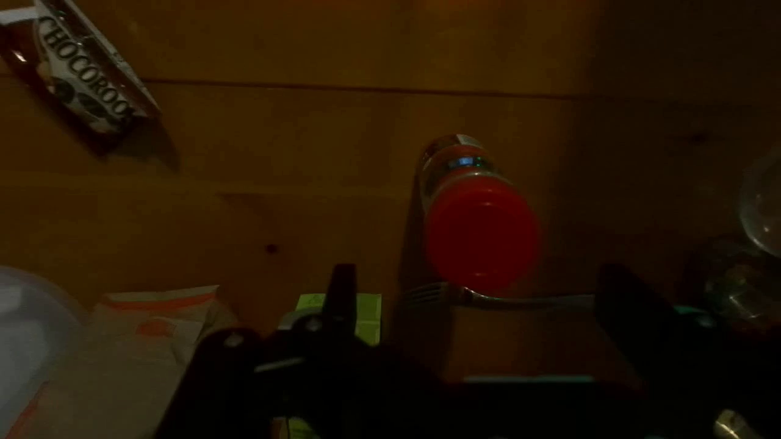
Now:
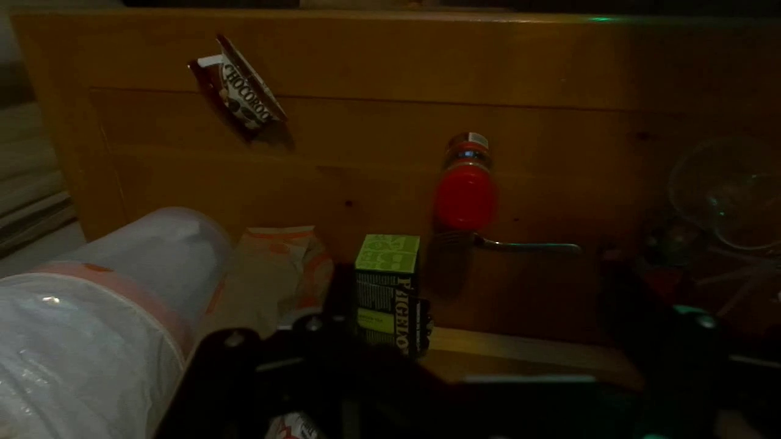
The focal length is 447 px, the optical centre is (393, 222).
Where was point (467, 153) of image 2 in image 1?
[464, 161]
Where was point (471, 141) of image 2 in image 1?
[466, 144]
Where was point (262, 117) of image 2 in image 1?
[116, 110]
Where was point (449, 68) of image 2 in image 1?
[424, 36]
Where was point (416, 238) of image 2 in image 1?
[376, 297]
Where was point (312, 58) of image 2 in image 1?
[203, 18]
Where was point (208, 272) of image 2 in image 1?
[27, 376]
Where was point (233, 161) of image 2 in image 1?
[79, 189]
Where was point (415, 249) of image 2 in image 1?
[376, 314]
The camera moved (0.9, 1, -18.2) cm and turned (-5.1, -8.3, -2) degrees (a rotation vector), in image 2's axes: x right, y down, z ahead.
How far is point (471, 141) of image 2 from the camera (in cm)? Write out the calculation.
In image 1: (466, 144)
Lens distortion: small
With the camera's turn undone = (466, 144) rotated by (5.1, 8.3, 2) degrees = (540, 102)
Shift in x = 540 − 471 = 69 px
Pixels from centre = 540 − 393 = 147 px
Depth = (focal length × move right − pixels from centre × move ahead) / shift = (447 × 0.9 − 147 × (-18.2)) / 69 = (402.3 − (-2675.4)) / 69 = 3077.7 / 69 = 44.6 cm
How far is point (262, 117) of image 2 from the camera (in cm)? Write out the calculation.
In image 1: (116, 110)
Lens distortion: small
With the camera's turn undone = (116, 110) rotated by (5.1, 8.3, 2) degrees = (197, 68)
Shift in x = 197 − 262 = -65 px
Pixels from centre = 197 − 393 = -196 px
Depth = (focal length × move right − pixels from centre × move ahead) / shift = (447 × 0.9 − (-196) × (-18.2)) / (-65) = (402.3 − 3567.2) / (-65) = -3164.9 / (-65) = 48.7 cm
